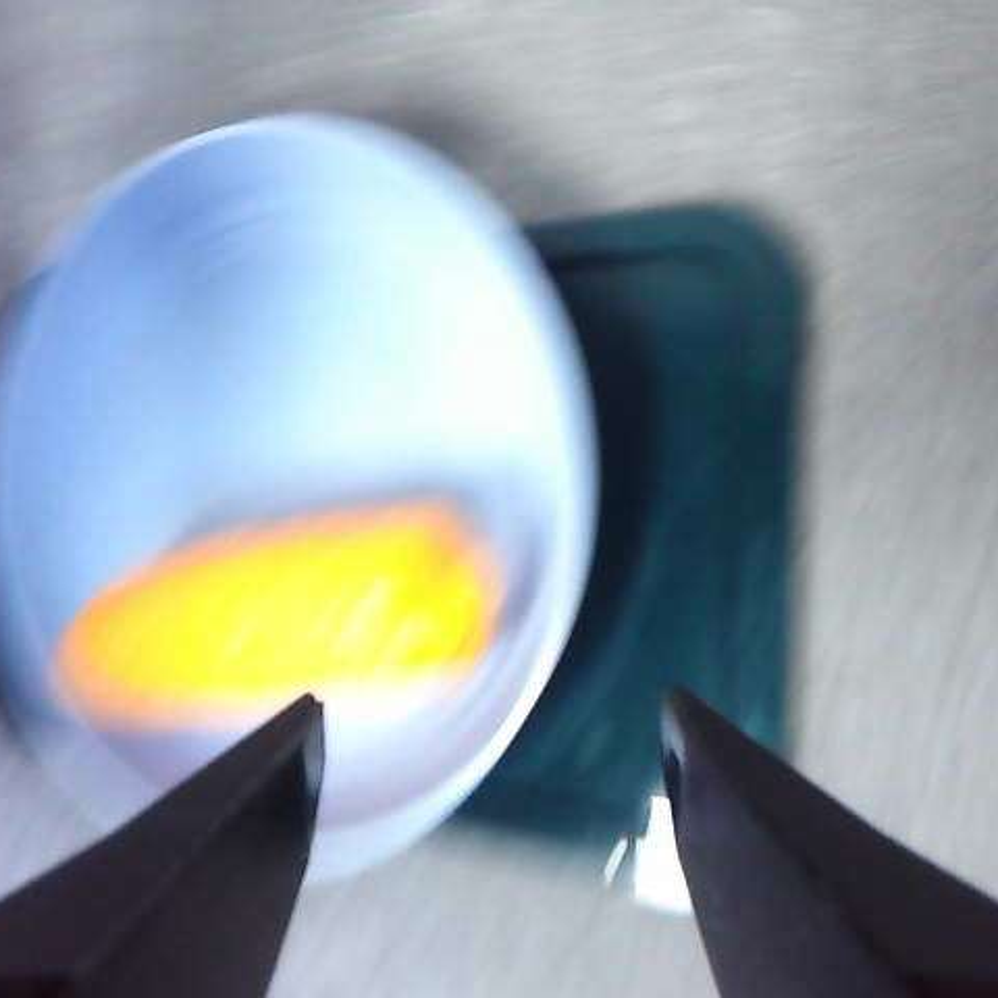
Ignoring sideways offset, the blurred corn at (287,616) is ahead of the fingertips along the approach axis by 3.6 inches.
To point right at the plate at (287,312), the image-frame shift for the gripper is up.
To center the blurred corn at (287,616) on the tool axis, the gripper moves 1.9 inches left and 1.3 inches down.
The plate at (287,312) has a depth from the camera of 10.8 inches.
